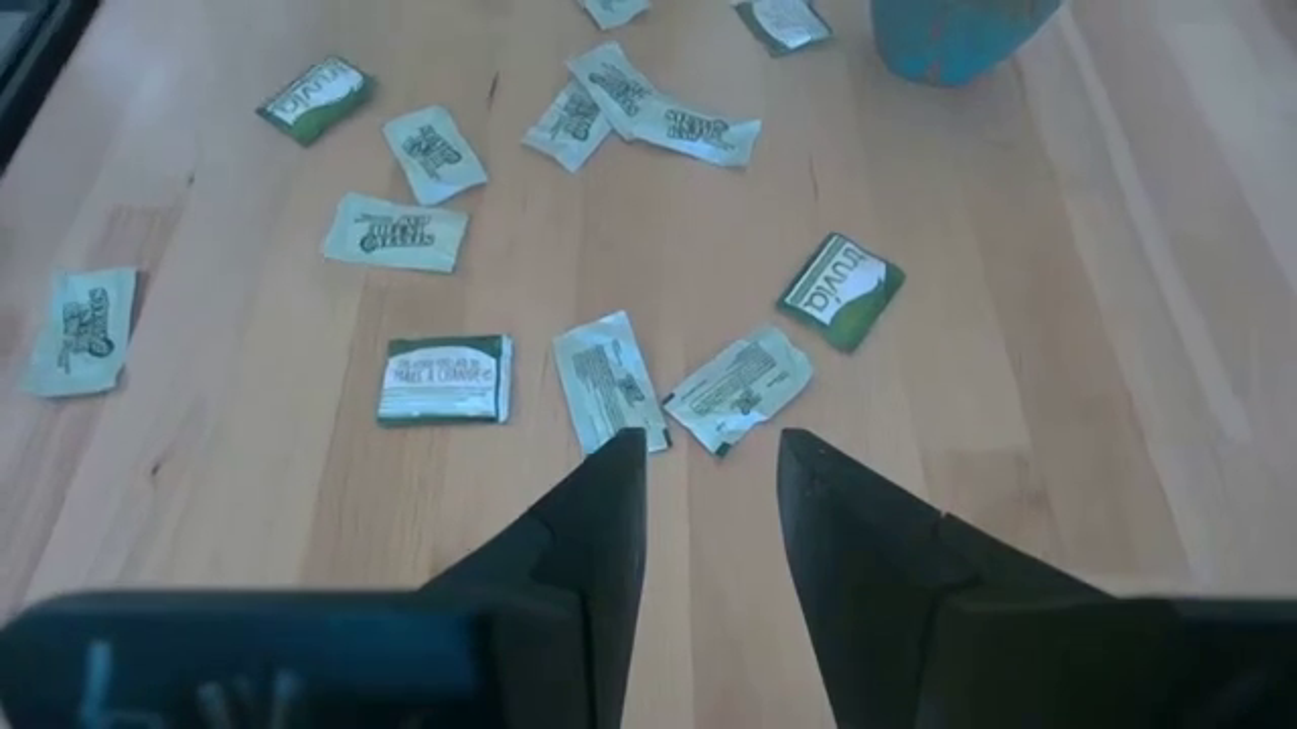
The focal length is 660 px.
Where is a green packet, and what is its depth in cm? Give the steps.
Position in the image: (844, 286)
Edges: (807, 265), (878, 315)
Size in the image = sqrt((878 - 807)^2 + (315 - 265)^2) = 87 px
True size ≈ 3.9 cm
Distance = focal length * true size / size in the image = 660 * 3.9 / 87 = 29.6 cm
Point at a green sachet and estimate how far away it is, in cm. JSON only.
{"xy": [78, 355], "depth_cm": 27.2}
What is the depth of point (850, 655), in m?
0.077
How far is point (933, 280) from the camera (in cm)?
30.1
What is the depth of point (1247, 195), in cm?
32.8
